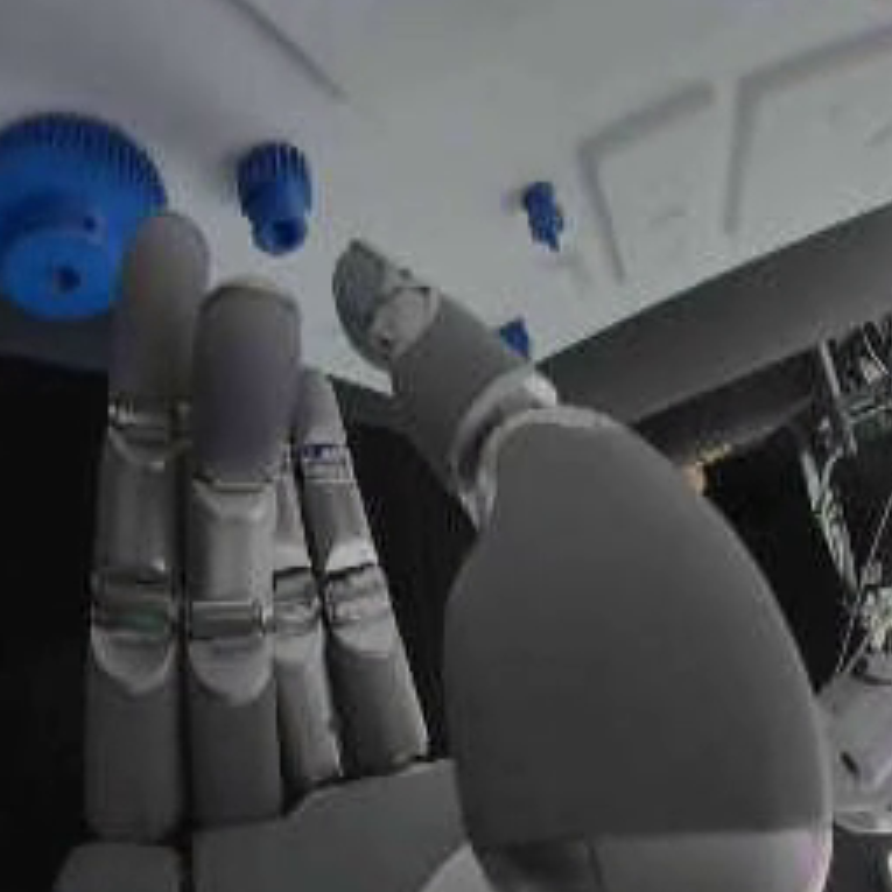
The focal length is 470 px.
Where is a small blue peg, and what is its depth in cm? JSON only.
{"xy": [274, 190], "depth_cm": 11.3}
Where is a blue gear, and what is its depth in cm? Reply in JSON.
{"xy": [54, 215], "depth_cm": 8.6}
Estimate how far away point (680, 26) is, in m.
0.099
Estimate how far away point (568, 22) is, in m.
0.097
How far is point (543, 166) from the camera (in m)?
0.150
